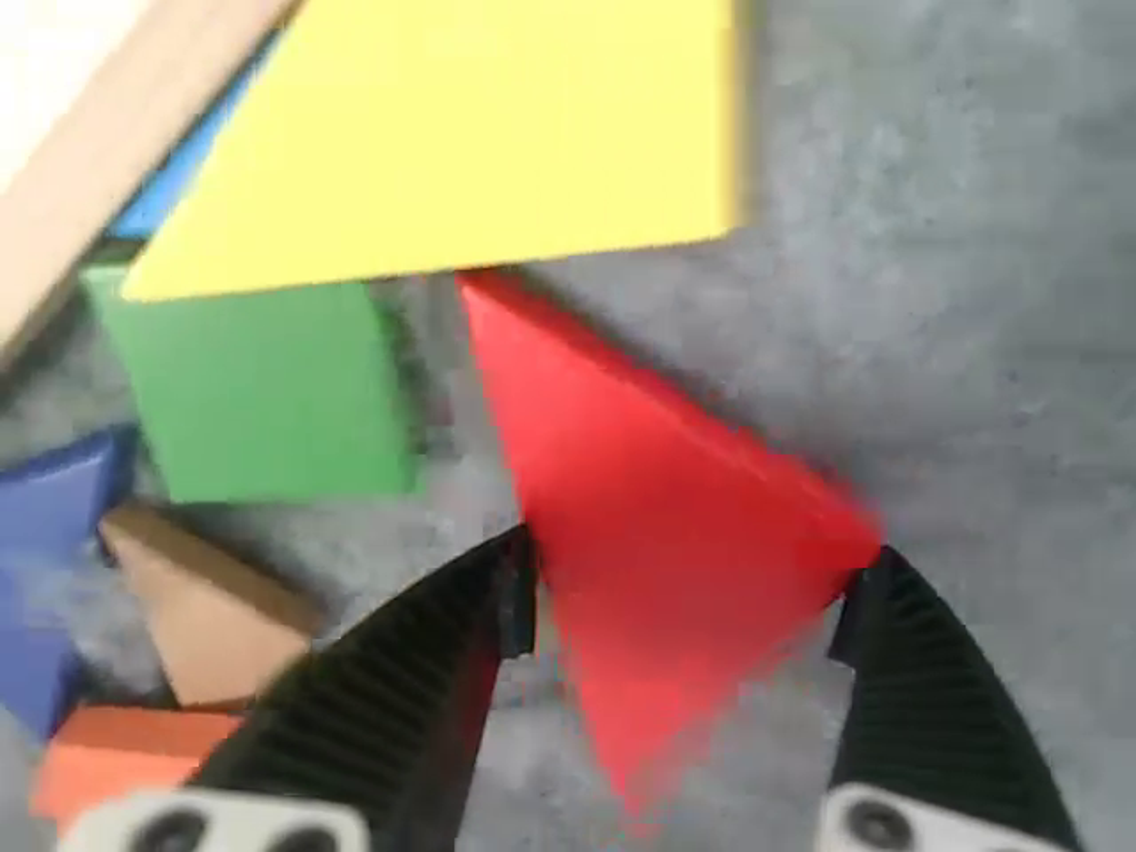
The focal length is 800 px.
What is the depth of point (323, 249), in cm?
9.4
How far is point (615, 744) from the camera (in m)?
0.14
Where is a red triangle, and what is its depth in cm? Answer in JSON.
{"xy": [666, 515], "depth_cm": 10.9}
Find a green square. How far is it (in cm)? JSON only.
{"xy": [258, 393], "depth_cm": 10.7}
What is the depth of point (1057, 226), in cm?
9.7
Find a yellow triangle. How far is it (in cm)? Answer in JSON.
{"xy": [481, 144], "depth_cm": 8.8}
